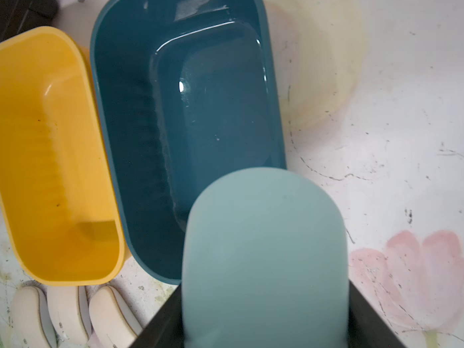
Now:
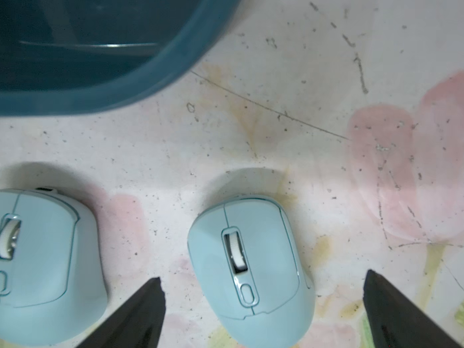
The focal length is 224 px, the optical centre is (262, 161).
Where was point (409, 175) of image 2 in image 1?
[393, 285]
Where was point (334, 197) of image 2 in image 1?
hidden
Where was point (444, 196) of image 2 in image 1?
[421, 298]
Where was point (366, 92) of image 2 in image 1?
[354, 243]
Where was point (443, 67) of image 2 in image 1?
[392, 229]
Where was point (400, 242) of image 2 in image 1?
[402, 329]
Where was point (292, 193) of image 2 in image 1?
hidden
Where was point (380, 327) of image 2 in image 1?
on the gripper
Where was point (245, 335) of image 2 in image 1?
out of view
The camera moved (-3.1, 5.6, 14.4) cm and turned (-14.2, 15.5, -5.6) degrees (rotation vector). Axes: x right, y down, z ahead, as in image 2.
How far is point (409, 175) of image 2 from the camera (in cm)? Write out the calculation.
In image 1: (393, 285)
Lens distortion: small, but non-square pixels can throw off triangulation
Depth ≈ 13.1 cm
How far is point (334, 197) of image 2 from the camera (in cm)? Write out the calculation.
In image 1: hidden, so can't triangulate
Depth ≈ 13.6 cm
